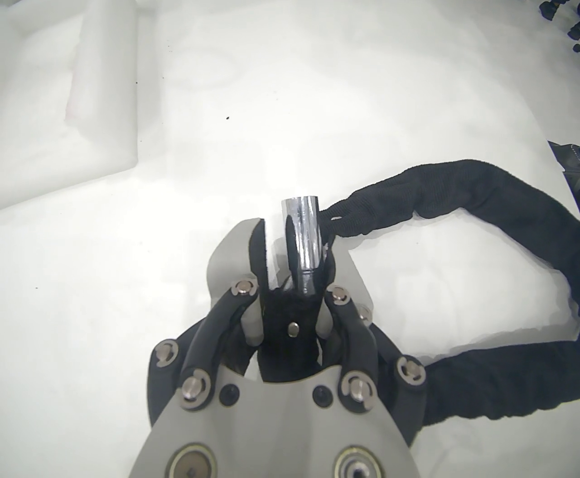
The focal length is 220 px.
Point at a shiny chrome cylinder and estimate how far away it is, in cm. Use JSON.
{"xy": [301, 211], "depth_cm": 10.8}
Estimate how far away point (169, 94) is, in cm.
17.8
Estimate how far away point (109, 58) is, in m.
0.156
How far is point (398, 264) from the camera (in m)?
0.134
